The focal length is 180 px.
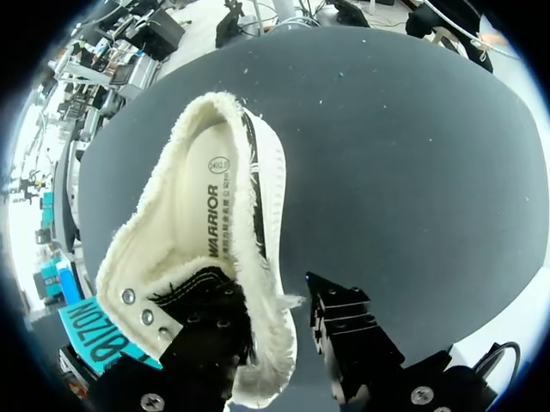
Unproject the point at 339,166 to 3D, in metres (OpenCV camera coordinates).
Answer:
(0.042, -0.032, 0.121)

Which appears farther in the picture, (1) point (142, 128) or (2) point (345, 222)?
(1) point (142, 128)

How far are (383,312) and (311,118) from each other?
0.166 metres

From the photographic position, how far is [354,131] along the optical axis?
0.383 ft

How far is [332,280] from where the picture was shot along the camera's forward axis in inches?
4.91

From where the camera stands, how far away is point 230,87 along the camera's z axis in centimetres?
13.7

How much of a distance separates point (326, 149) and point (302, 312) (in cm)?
12.8

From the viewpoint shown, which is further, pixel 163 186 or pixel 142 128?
pixel 142 128

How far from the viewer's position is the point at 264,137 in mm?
95

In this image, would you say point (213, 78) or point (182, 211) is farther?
point (213, 78)

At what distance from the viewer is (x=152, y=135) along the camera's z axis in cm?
16.2

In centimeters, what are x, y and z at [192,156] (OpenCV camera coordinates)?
(-6.0, -3.8, 11.0)

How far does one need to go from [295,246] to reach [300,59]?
165 mm

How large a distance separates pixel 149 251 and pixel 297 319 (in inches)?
4.84

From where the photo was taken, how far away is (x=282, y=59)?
4.95 inches

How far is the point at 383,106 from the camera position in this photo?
11.0cm

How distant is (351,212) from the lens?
12.0 centimetres

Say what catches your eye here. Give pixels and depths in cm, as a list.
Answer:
- shoe [185, 215]: 10.9 cm
